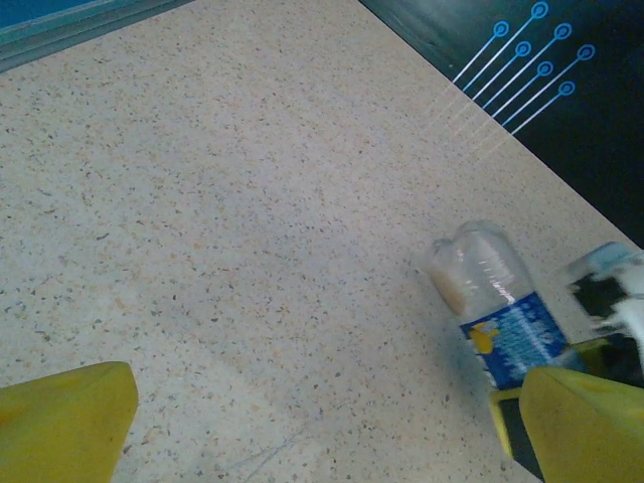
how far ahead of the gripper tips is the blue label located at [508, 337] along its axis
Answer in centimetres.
13.1 centimetres.
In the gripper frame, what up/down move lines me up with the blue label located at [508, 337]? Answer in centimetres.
Down: 9.7 centimetres.
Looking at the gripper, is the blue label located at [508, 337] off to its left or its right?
Right.
